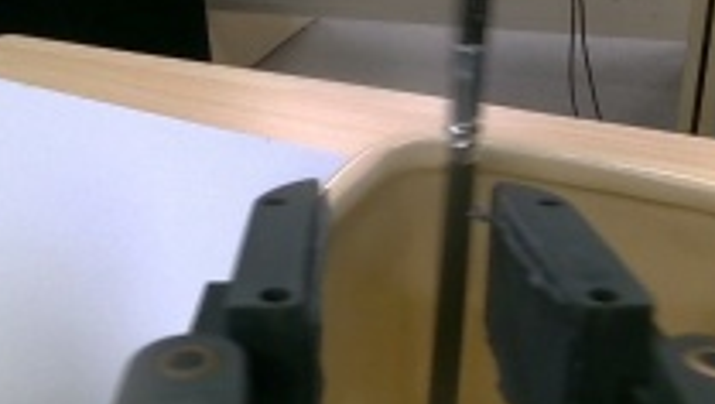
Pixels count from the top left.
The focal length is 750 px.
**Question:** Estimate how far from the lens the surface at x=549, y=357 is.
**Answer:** around 7.8 centimetres

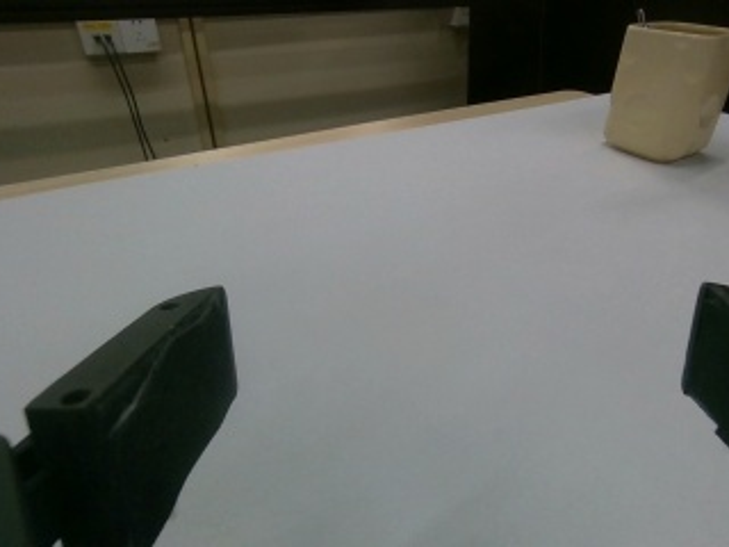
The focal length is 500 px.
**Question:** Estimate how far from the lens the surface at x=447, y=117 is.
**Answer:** around 60.6 centimetres

